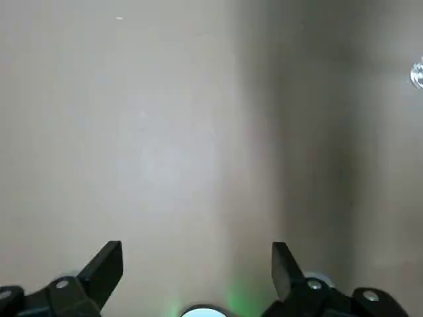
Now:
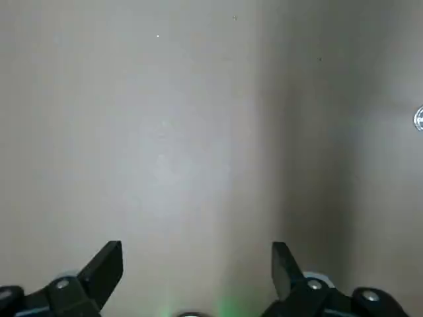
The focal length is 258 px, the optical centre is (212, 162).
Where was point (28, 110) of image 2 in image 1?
out of view
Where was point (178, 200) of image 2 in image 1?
[164, 196]
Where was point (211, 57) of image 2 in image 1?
[169, 33]
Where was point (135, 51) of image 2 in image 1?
[84, 41]
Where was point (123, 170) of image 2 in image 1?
[99, 174]
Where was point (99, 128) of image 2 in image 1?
[63, 133]
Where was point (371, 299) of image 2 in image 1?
on the gripper
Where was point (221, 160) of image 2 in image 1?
[201, 146]
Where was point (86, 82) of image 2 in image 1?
[37, 85]
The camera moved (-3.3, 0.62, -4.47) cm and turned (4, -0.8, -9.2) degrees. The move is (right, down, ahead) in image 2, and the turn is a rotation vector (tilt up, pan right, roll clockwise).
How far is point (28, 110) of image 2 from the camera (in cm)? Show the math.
In image 1: out of view, so can't triangulate
Depth ≈ 56.8 cm
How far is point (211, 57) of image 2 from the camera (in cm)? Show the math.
In image 1: (169, 33)
Lens distortion: small
Corrected for the turn = (169, 33) rotated by (-4, 0.8, 9.2) degrees = (193, 50)
Parallax in x = 193 - 211 = -18 px
Pixels from centre = 193 - 212 = -19 px
Depth = (focal length × move right - pixels from centre × move ahead) / parallax = (258 × (-3.3) - (-19) × (-4.47)) / (-18) = (-851.4 - 84.93) / (-18) = -936.33 / (-18) = 52.0 cm
